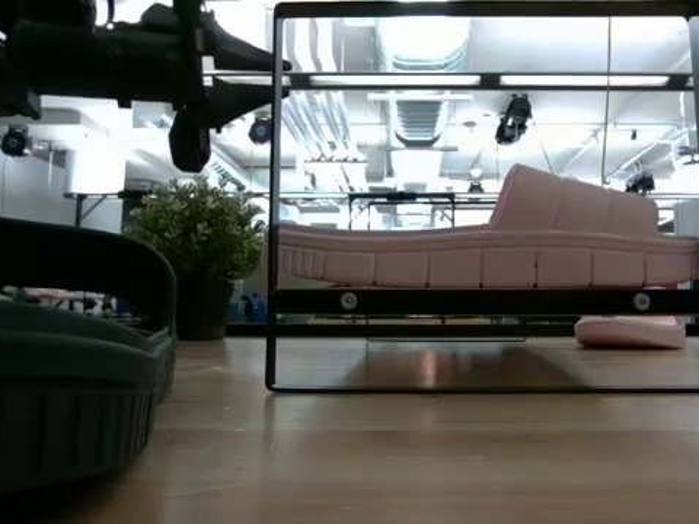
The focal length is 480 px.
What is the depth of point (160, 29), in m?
0.419
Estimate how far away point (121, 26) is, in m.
0.399
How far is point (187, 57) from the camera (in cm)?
47.6
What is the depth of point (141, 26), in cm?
40.7
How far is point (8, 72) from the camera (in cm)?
35.6
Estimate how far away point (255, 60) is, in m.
0.419
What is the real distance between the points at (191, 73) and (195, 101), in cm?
2.9
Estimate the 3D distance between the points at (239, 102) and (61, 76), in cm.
13.3
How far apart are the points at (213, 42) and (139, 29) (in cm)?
7.9
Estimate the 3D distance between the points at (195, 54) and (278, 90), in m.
0.078
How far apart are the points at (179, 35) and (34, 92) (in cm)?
12.1
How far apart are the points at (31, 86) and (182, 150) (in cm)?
11.8
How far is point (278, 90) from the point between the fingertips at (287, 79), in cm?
1.4
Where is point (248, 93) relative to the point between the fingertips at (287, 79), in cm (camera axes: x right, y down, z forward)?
-3.5, 1.7, -0.9
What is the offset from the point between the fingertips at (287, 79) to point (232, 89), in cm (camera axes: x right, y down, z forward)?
-5.0, 1.3, -0.8
